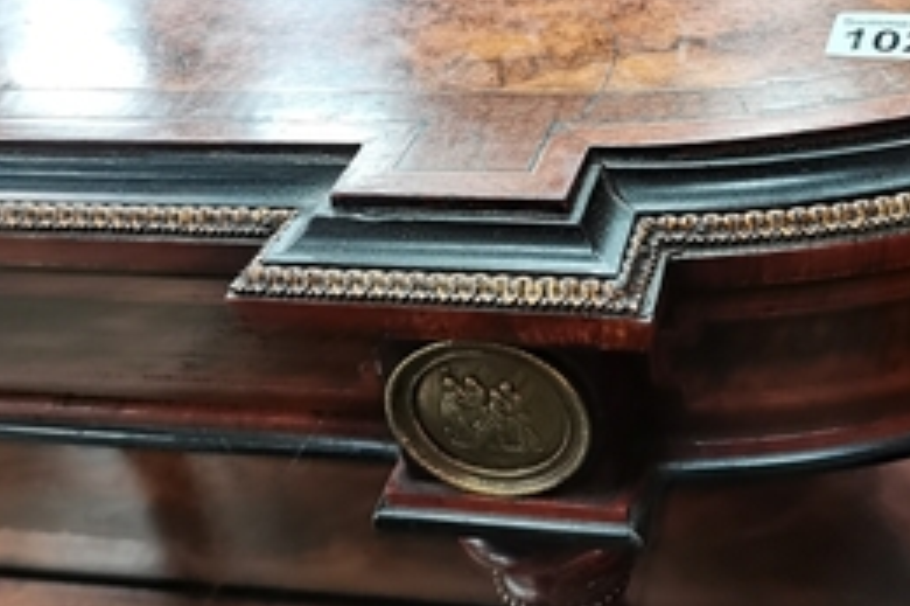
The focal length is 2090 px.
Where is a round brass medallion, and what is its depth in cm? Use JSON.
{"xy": [488, 418], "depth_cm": 65.0}
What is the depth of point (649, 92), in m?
0.67
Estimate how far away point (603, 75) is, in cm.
68.1
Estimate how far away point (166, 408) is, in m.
0.71
